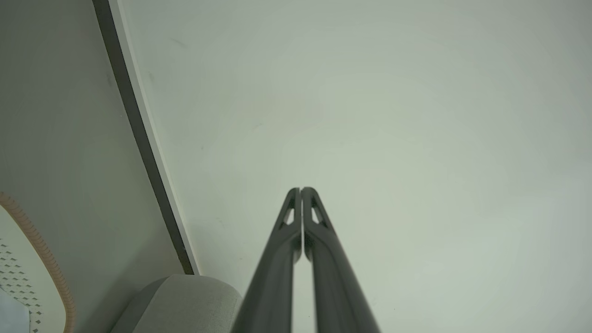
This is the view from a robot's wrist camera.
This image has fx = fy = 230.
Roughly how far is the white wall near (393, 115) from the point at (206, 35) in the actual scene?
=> ~52.0 centimetres
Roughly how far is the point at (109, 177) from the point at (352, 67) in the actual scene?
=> ~68.7 centimetres
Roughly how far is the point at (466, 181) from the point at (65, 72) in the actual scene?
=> ~108.9 centimetres
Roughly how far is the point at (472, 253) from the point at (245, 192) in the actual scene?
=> ~88.7 centimetres
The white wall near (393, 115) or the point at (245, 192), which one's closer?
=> the white wall near (393, 115)
